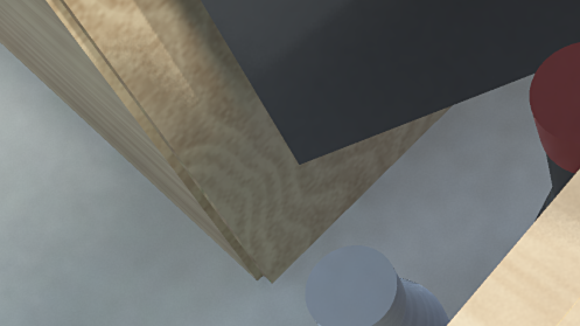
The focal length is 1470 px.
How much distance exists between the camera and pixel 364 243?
0.629 metres

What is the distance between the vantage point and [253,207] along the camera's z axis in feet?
1.937

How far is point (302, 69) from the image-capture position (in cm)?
49.0

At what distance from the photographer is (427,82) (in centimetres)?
51.4

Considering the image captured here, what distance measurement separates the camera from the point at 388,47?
0.492 m

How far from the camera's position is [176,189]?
0.605 metres
